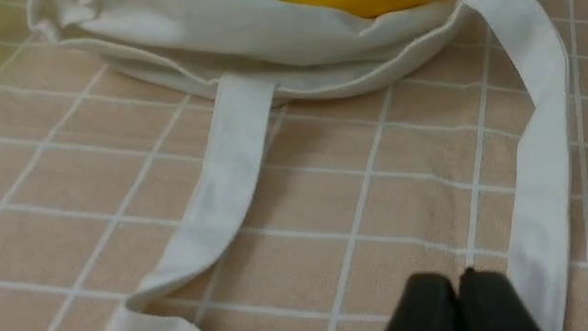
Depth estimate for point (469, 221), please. Its depth is about 350 mm.
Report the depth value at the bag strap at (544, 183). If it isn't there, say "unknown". 346 mm from the camera.
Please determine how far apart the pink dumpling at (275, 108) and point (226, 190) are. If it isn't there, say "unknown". unknown
